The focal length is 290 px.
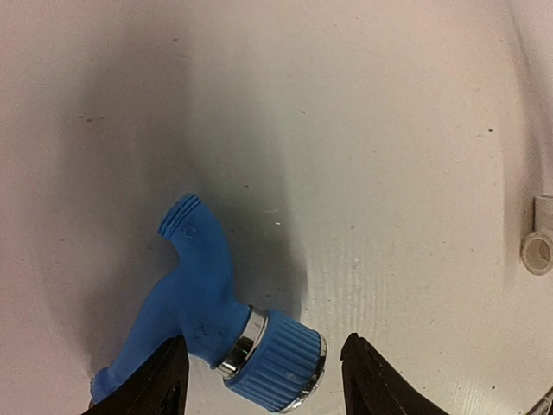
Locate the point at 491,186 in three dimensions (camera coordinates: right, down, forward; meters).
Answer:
(0.145, -0.010, 0.155)

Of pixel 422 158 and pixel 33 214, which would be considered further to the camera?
pixel 422 158

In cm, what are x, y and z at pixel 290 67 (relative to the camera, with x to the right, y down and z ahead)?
(1.0, -6.1, 12.3)

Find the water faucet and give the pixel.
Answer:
[202, 316]

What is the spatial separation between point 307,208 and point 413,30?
0.406 feet

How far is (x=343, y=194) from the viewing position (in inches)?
5.12

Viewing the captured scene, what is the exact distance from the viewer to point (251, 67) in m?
0.119

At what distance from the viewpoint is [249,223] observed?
12.1 cm

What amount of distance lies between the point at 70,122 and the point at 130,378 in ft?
0.334

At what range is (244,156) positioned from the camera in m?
0.120

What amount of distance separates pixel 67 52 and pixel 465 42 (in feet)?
0.764

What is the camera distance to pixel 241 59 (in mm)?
118

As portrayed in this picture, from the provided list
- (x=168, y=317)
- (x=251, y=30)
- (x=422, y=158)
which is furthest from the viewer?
(x=422, y=158)

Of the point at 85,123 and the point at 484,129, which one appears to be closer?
the point at 85,123

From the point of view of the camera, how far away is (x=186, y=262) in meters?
0.096

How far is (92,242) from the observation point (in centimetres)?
10.7

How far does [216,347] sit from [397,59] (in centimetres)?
15.9

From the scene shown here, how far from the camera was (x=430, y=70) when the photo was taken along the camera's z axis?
0.461ft
